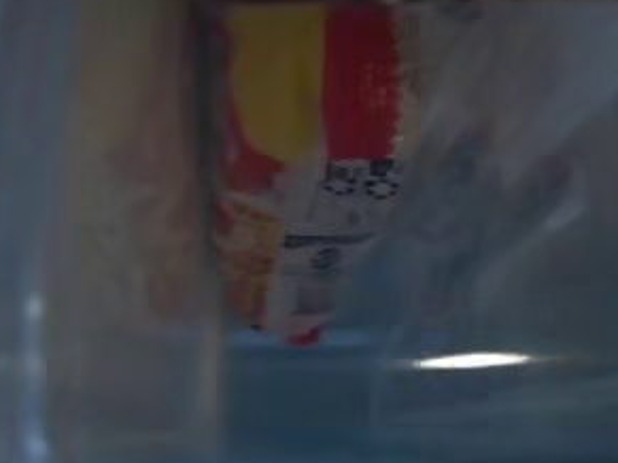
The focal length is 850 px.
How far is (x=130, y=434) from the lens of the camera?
7.7 centimetres

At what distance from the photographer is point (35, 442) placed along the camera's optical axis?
0.188 ft

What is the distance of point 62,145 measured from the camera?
0.060 m

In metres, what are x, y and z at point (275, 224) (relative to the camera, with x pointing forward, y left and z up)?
(0.082, 0.003, 0.001)

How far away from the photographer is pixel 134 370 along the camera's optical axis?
0.076 meters

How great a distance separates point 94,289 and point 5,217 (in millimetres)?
13

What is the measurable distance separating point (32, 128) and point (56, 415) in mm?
20

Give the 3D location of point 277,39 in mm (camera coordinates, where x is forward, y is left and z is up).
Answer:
(66, 3, 15)

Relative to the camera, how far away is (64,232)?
0.198ft

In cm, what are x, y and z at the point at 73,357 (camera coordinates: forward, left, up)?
(6.2, 1.7, -0.9)

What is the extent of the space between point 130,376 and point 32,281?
0.069 ft

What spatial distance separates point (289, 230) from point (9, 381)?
0.114ft

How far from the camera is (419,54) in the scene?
64 millimetres

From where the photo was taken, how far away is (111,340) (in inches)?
2.74

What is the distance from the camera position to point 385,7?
63 mm

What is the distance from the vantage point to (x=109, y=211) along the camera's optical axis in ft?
0.222
